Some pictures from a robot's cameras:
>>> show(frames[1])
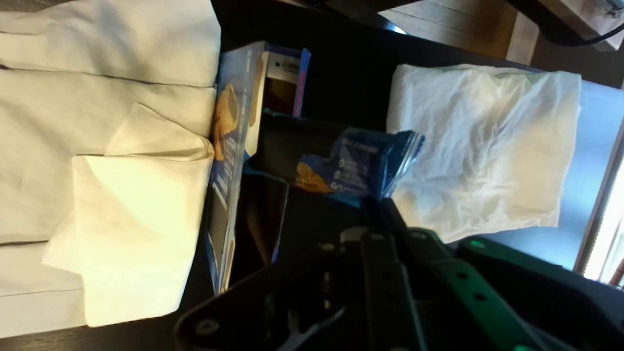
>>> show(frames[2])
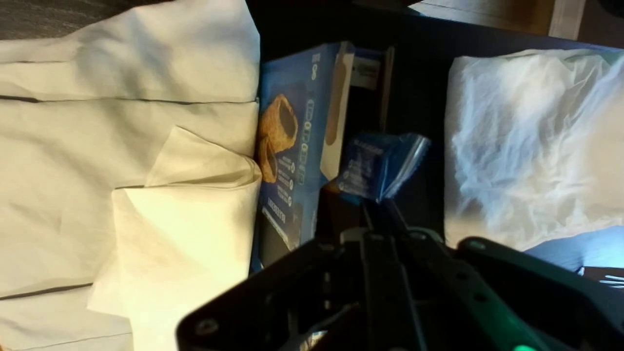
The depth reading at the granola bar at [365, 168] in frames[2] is 15.8 centimeters.
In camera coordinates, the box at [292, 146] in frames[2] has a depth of 22.3 centimeters.
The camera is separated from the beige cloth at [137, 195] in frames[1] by 32.8 centimeters.
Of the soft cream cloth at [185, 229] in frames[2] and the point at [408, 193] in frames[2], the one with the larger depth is the point at [408, 193] in frames[2].
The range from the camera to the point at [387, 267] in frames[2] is 10.2 centimeters.
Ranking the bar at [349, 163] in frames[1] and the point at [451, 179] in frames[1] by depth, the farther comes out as the point at [451, 179] in frames[1].
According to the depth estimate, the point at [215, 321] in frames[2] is 8.8 centimeters from the camera.
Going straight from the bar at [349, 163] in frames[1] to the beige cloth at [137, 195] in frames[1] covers 24.5 centimeters.
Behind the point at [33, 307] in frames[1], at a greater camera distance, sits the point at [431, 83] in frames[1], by 11.9 centimeters.
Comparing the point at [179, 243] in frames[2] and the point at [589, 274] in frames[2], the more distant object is the point at [589, 274] in frames[2].
